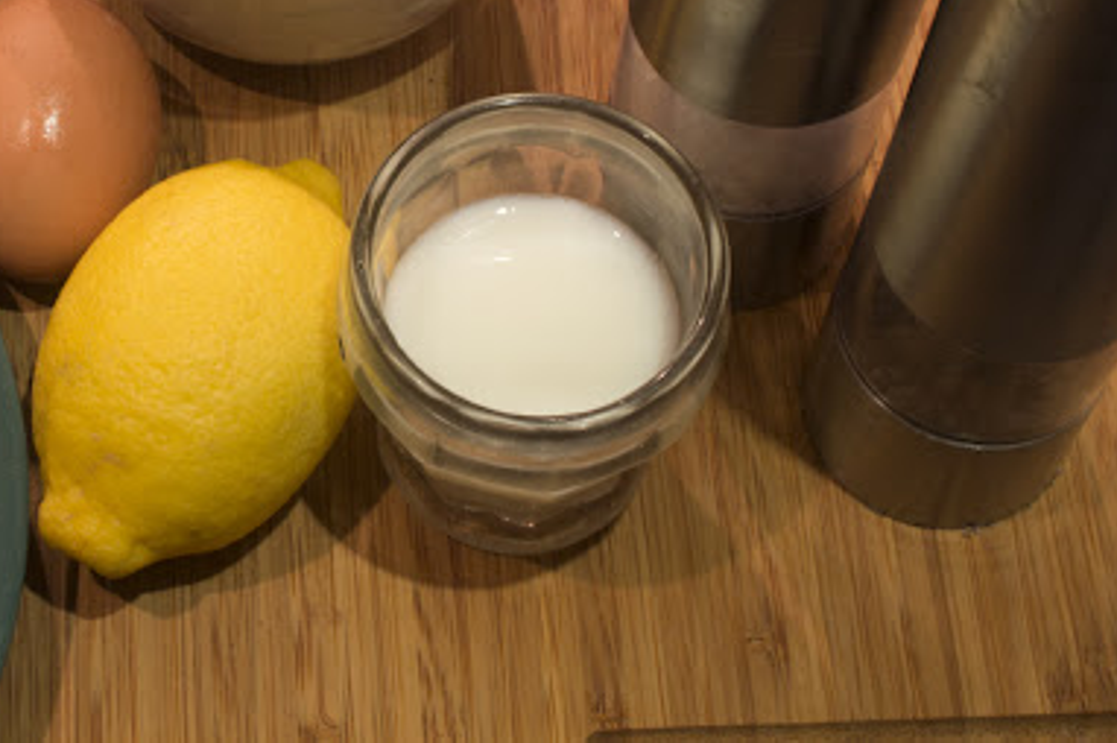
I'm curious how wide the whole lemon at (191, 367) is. 56 mm
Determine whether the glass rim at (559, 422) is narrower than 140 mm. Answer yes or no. yes
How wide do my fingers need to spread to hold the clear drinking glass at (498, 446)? 68 mm
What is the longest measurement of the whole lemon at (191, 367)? 81 mm
